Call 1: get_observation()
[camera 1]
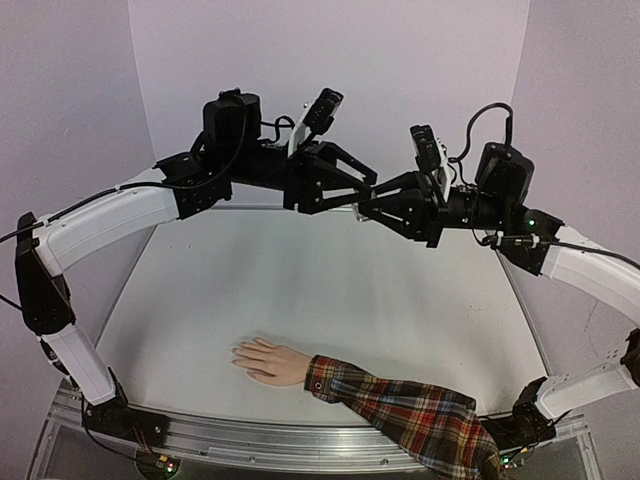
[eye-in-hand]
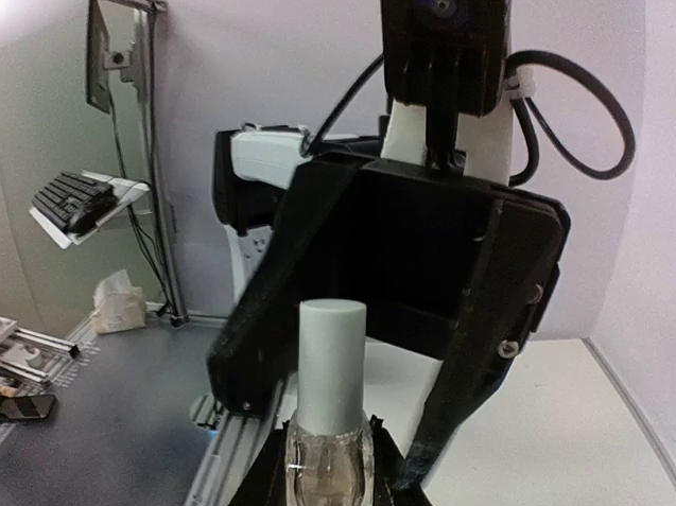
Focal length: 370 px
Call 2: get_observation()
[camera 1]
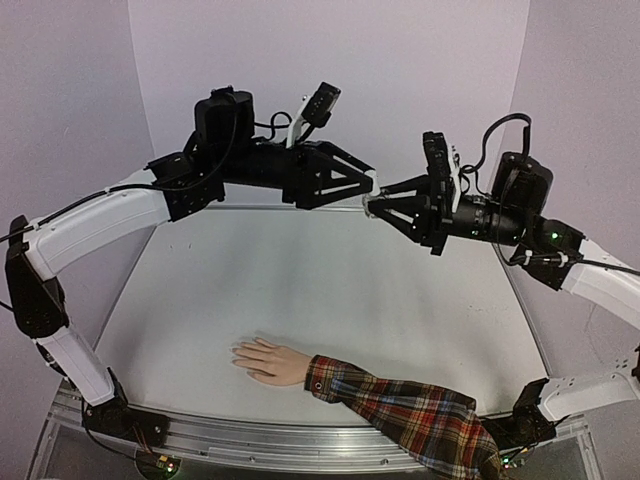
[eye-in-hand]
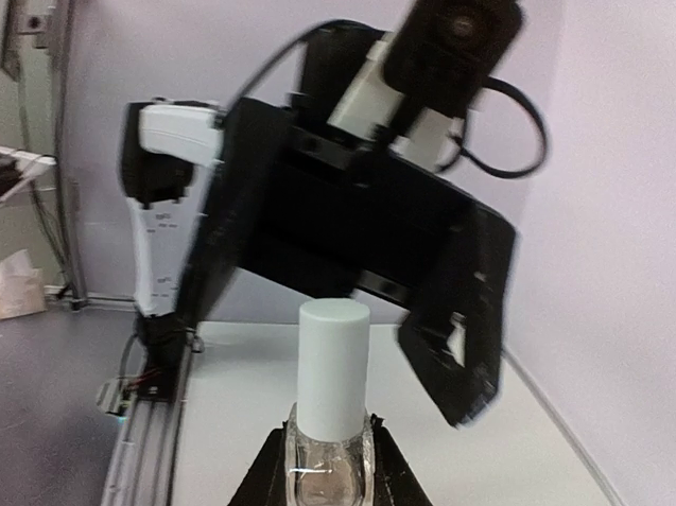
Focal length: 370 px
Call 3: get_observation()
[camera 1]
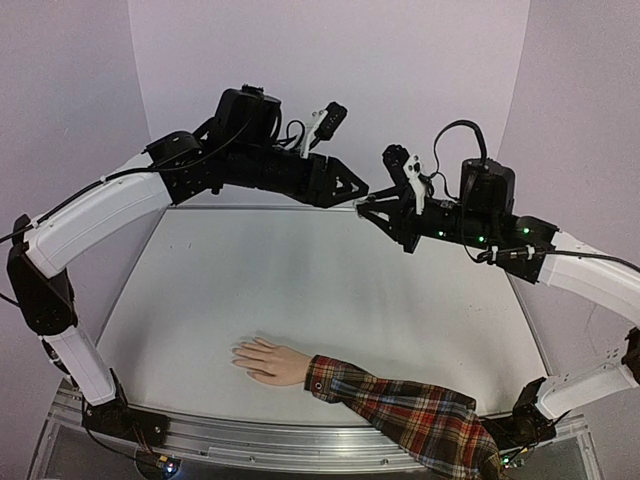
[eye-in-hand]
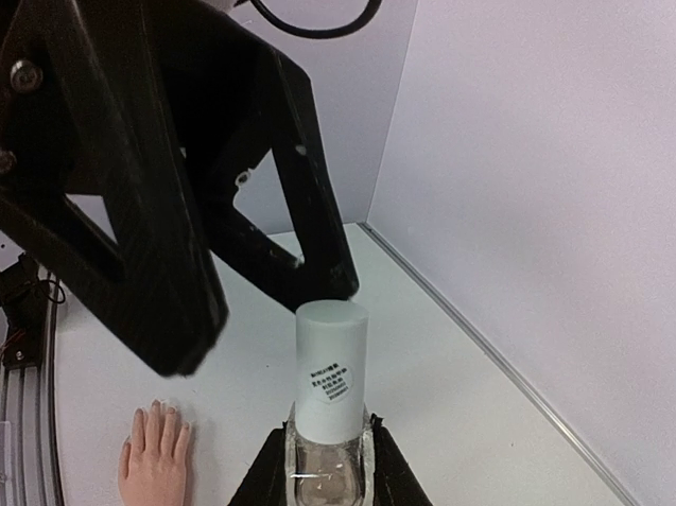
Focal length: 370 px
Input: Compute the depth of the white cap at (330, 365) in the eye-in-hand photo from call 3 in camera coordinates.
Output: 2.9 inches
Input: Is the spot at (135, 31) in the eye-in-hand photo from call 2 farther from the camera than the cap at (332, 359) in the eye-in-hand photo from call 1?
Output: yes
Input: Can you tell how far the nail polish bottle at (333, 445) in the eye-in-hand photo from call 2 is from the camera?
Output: 3.0 inches
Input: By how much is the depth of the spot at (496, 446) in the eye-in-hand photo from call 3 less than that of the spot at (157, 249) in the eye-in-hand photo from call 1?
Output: 12.1 inches
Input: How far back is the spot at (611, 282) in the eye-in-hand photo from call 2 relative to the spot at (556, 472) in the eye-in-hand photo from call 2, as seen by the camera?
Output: 2.9 inches
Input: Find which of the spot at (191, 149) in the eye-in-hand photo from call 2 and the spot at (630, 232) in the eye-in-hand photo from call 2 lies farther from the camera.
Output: the spot at (630, 232) in the eye-in-hand photo from call 2
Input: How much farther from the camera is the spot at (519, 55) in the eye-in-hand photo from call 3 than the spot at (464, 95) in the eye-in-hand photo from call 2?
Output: 15.4 inches
